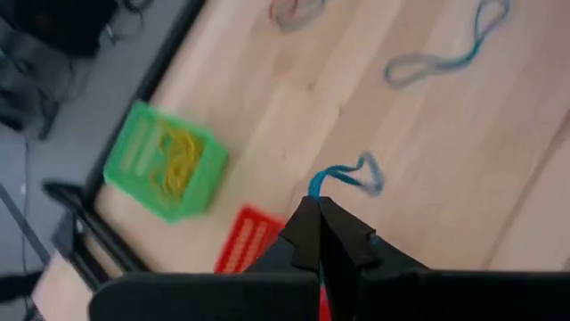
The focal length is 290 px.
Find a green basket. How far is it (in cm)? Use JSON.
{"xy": [165, 160], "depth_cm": 42.2}
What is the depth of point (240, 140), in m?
0.38
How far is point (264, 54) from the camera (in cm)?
39.7
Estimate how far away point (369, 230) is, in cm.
7.7
